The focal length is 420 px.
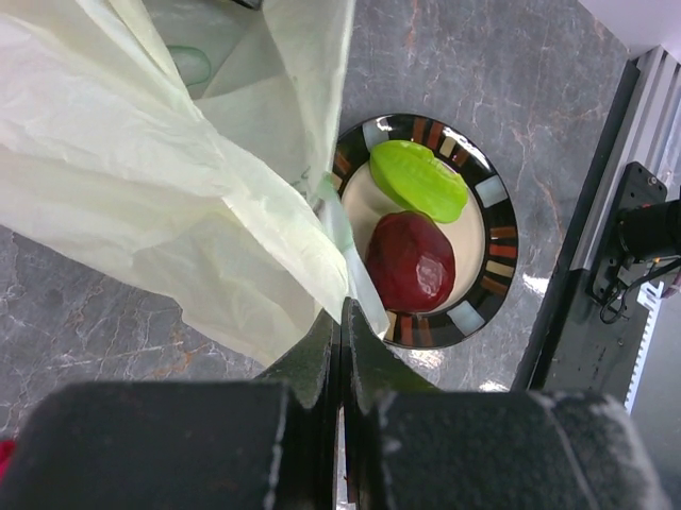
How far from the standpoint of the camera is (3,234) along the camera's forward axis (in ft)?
0.971

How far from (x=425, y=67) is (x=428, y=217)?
201mm

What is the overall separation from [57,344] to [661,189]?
2.262ft

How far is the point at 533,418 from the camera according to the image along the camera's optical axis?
33 millimetres

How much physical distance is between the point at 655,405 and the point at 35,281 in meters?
0.651

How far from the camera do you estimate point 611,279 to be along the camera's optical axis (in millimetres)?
492

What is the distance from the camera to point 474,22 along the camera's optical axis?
484 millimetres

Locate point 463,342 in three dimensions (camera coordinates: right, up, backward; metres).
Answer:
(0.117, -0.086, -0.417)

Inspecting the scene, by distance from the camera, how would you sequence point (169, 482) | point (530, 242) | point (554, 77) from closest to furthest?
1. point (169, 482)
2. point (530, 242)
3. point (554, 77)

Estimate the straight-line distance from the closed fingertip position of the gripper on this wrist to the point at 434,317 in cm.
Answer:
25.7

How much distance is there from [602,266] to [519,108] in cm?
21.1

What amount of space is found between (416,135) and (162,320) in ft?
0.931

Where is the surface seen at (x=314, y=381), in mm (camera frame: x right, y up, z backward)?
(-6, -24, -79)

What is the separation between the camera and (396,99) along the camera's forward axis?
431 millimetres

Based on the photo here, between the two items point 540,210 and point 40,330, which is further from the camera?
point 540,210

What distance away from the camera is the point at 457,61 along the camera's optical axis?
467 millimetres

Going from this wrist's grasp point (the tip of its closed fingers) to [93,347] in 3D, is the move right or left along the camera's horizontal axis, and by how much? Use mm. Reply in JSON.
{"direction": "left", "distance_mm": 186}

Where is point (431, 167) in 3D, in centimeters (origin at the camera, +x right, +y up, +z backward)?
(7.5, 7.9, -36.9)

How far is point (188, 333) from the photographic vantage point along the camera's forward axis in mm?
330

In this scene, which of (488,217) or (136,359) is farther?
(488,217)

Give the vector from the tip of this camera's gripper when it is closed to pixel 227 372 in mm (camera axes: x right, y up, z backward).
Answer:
(-95, -75, -188)

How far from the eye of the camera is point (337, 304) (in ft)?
0.440

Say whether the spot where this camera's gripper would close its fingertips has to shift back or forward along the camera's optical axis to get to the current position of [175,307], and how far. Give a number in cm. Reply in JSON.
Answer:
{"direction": "forward", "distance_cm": 18.1}

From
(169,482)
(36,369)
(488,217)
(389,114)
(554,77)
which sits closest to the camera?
(169,482)

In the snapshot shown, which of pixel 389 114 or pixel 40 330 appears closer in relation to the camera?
pixel 40 330

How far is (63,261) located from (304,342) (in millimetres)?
286

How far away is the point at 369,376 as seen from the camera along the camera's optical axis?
0.083 meters
